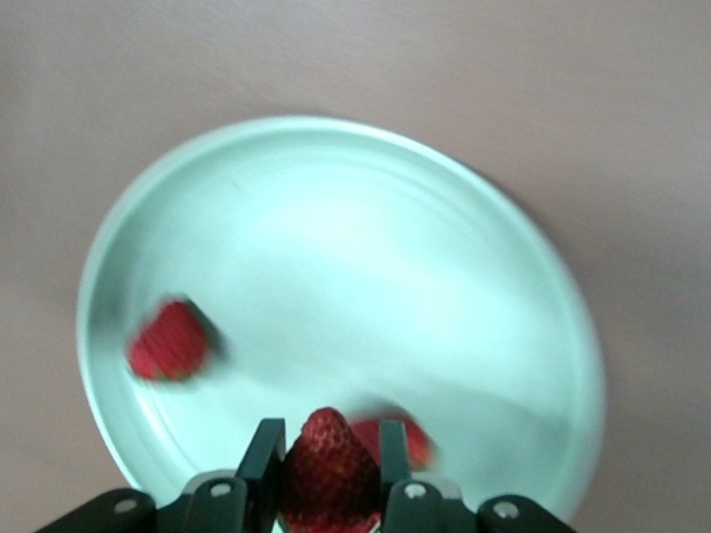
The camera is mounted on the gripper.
Question: Can you estimate how far the point at column 255, row 506 is from the red strawberry @ column 329, row 484?
Answer: 2.0 centimeters.

Question: Work out whether the red strawberry @ column 329, row 484 or the point at column 537, row 30 is the more distant one.
Answer: The point at column 537, row 30.

Question: what is the distance from camera to the point at column 352, row 422 minus the distance to the point at column 509, row 313
Answer: 2.9 centimeters.

Question: which one closer to camera, the point at column 229, row 275 or the point at column 255, row 506?
Answer: The point at column 255, row 506.

Question: Work out which of the point at column 348, row 484 and the plate @ column 360, row 251 is closer to the camera.
Answer: The point at column 348, row 484.

Question: What distance separates the point at column 30, row 400 from the camera?
Answer: 26.8 centimeters.

